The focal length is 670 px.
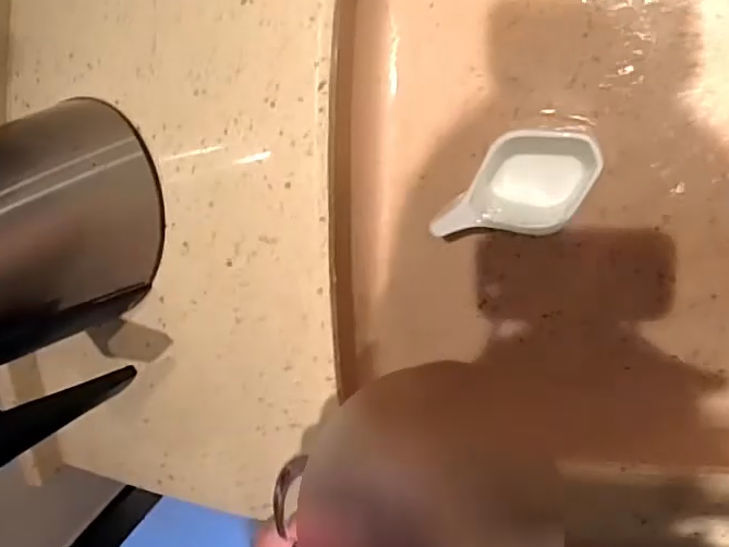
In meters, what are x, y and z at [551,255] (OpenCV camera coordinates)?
(0.135, -0.013, 0.470)

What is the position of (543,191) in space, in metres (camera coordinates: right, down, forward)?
(0.122, -0.057, 0.444)

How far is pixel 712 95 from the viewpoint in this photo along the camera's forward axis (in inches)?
15.61

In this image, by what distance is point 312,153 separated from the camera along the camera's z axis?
0.394 m

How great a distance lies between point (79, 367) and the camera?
1.664 ft

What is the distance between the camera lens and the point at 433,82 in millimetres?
462

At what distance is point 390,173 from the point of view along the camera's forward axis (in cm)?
49.1

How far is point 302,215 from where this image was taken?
0.407 m

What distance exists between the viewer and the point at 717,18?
1.249 feet

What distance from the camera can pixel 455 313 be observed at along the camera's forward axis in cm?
50.2

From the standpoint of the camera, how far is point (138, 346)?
0.485m
